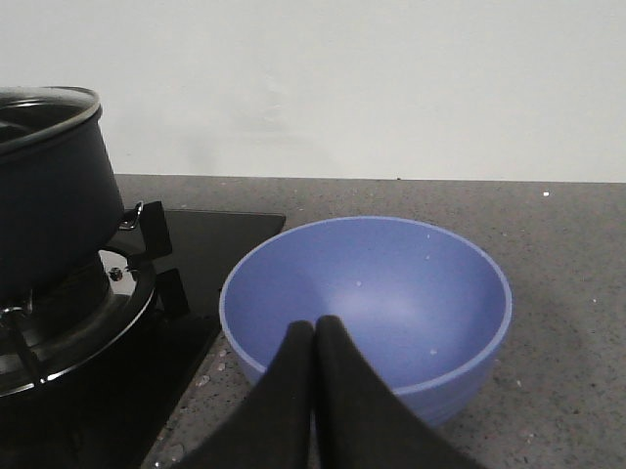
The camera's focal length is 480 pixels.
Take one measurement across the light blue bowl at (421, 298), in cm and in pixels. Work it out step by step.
Real size ≈ 14.2 cm
Opposite edges: (229, 277), (500, 341)
Apparent size = √((500 − 229)² + (341 − 277)²) = 278 px
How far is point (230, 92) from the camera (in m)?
0.544
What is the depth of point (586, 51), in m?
0.460
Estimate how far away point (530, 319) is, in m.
0.322
